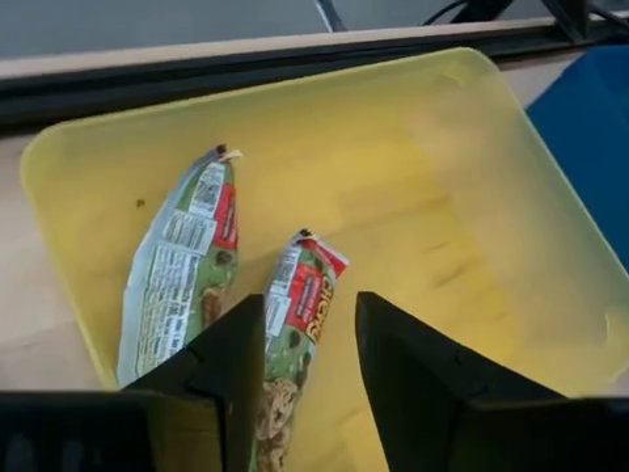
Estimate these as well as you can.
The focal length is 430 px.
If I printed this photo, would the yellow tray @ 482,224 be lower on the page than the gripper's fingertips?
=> No.
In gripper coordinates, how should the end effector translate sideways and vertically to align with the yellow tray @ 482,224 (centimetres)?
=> The gripper should go 13.1 centimetres to the right and 3.3 centimetres down.
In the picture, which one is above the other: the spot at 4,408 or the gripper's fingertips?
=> In the picture, the gripper's fingertips are above the spot at 4,408.
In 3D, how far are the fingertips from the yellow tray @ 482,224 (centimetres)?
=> Around 22.4 centimetres, I'd say.
